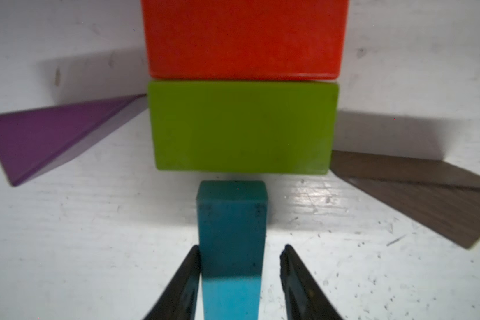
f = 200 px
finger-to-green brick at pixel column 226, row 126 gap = 2.5 inches.
